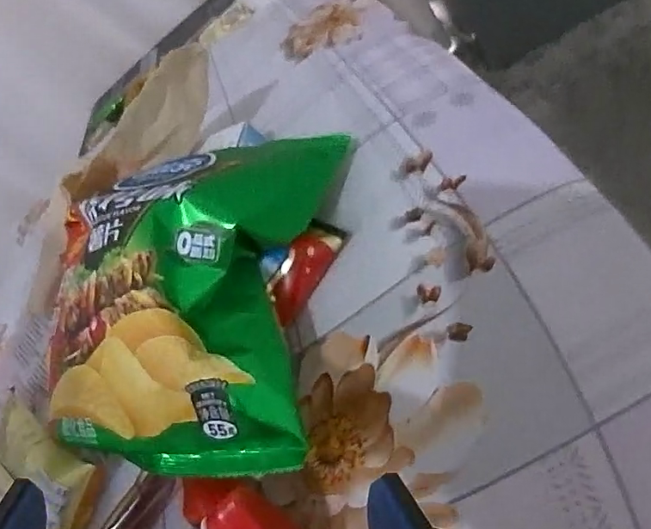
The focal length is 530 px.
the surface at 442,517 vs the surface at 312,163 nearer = The surface at 442,517.
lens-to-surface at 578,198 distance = 0.220 meters.
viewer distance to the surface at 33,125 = 0.985 meters.
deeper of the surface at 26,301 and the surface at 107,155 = The surface at 26,301.
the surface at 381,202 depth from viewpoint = 0.285 meters.
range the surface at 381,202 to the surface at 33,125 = 0.983 meters.
